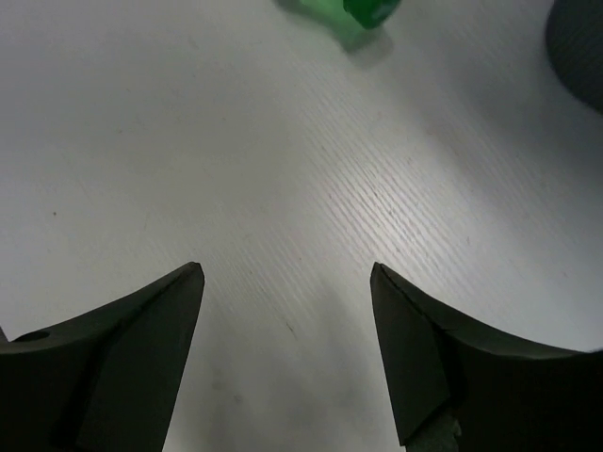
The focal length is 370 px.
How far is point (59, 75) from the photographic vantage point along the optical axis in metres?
0.255

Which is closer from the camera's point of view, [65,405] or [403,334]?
[65,405]

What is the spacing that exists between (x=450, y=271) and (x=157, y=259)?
181mm

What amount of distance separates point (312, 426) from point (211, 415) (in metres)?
0.061

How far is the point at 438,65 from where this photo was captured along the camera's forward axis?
0.236 m

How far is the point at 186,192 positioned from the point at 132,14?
5.38 inches

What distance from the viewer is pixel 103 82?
0.252 meters

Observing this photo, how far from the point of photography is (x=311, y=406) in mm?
216

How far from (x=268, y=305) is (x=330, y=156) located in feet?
0.329

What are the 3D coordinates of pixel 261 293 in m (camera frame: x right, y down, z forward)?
(-0.025, 0.038, 0.226)

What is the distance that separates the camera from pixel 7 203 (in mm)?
246

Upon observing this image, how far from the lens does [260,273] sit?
0.228 meters

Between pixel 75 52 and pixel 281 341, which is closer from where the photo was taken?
pixel 281 341

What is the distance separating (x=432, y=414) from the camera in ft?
0.273

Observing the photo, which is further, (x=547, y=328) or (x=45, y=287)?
(x=45, y=287)

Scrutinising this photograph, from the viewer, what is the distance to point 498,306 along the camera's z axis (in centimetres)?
21.5

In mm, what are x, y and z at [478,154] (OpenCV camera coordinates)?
(109, -47, 227)
